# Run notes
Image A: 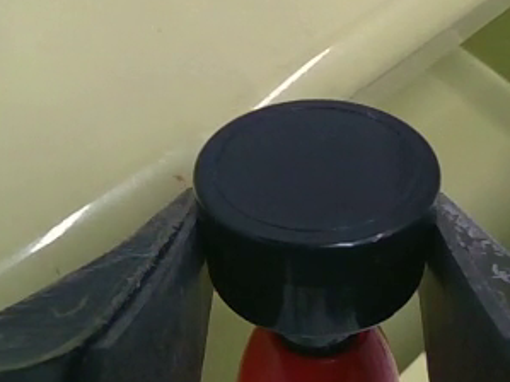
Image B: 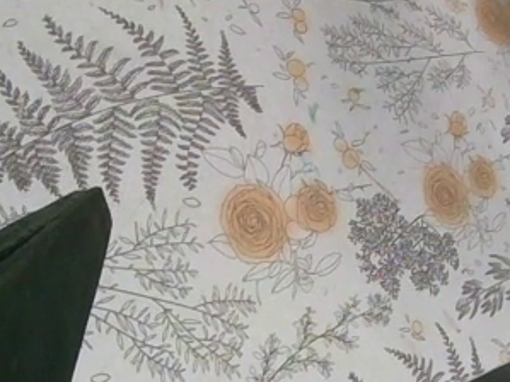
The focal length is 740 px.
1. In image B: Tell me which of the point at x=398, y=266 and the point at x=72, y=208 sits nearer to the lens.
point at x=72, y=208
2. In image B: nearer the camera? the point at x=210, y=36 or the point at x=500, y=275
point at x=210, y=36
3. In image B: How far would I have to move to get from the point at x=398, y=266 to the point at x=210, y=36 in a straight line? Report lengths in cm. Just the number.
16.7
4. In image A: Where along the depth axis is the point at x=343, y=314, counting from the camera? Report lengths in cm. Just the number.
12.1
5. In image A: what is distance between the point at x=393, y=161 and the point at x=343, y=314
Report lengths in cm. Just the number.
2.7
